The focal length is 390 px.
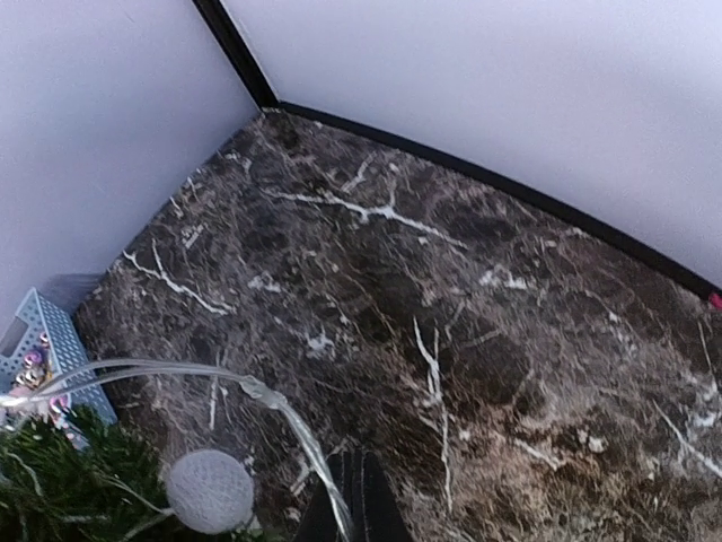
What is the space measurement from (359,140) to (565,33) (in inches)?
12.24

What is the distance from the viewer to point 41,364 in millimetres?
480

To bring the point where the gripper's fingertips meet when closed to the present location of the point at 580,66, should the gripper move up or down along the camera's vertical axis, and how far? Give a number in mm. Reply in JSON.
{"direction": "up", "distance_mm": 214}

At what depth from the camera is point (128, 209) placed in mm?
581

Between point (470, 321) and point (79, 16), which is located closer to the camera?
point (470, 321)

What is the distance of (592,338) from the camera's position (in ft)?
0.92

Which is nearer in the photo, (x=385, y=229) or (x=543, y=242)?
(x=543, y=242)

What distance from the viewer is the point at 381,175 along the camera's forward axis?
1.477ft

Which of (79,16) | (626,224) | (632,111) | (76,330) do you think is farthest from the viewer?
(76,330)

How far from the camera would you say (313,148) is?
520 millimetres

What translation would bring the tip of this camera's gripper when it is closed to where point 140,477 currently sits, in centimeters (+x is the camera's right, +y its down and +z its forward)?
(-11.3, 5.8, 7.3)

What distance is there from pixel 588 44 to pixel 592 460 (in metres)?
0.32

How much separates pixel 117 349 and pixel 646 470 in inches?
23.63

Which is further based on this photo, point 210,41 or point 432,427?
point 210,41

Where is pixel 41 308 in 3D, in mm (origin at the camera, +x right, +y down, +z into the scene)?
(-448, 53, 435)

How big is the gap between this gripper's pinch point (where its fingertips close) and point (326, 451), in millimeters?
240

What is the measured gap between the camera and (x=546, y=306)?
12.18 inches

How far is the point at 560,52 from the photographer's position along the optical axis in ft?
0.80

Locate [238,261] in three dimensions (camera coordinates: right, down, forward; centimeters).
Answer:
(-13.5, -1.3, 45.6)

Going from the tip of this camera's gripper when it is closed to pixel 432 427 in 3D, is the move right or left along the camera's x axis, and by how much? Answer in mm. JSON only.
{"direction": "right", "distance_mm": 66}

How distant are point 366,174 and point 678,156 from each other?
1.121 feet

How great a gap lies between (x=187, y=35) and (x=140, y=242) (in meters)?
0.35

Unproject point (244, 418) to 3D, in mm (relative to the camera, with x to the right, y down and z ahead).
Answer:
(-103, 142, 349)

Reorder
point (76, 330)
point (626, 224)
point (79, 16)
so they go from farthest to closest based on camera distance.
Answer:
1. point (76, 330)
2. point (79, 16)
3. point (626, 224)

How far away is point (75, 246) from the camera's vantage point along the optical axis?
53.4 cm

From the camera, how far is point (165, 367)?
40.8cm

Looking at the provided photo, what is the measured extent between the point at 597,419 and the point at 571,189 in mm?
230
